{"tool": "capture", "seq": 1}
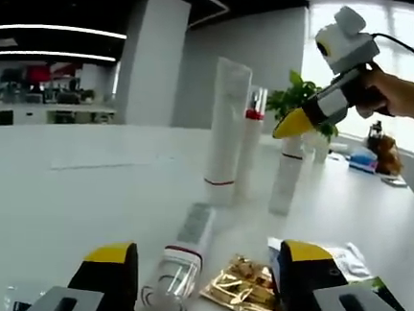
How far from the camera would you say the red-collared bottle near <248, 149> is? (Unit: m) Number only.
0.280
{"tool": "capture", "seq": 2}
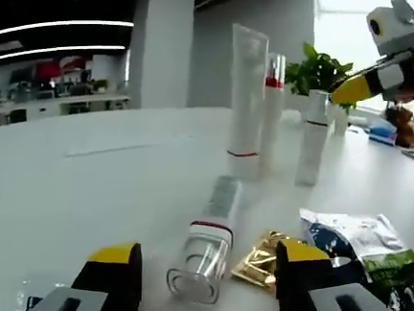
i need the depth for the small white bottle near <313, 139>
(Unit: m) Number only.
0.223
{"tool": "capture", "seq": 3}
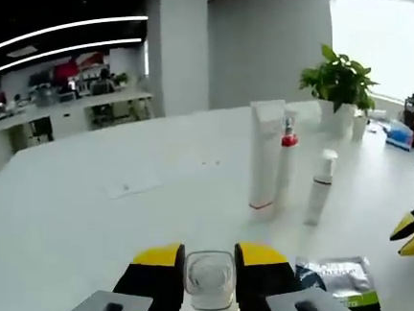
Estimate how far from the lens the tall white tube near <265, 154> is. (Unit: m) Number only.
0.257
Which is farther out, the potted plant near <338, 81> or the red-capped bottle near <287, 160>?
potted plant
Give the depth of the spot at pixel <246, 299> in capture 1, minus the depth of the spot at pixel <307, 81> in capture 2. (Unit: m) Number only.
-0.608
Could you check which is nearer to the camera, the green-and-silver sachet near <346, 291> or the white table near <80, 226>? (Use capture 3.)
green-and-silver sachet
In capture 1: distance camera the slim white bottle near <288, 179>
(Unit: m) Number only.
0.249
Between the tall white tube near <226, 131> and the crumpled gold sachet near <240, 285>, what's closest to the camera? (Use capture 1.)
crumpled gold sachet
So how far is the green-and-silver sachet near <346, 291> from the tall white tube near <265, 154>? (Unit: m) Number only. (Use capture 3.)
0.213
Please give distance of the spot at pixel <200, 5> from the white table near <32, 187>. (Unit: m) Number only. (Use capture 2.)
3.736
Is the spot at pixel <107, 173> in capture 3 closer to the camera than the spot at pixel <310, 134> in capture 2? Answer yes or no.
No
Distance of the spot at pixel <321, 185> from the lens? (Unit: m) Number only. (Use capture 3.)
0.255
